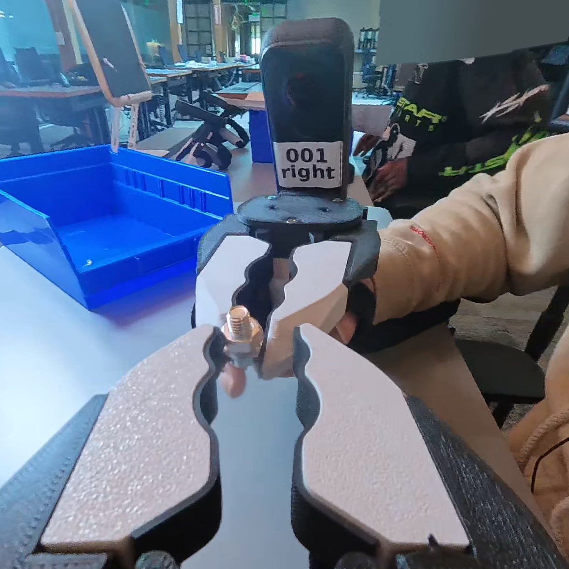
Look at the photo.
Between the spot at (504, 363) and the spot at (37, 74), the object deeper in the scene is the spot at (37, 74).
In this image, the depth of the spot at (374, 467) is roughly 7.2 cm.
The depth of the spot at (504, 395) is 42.6 cm.
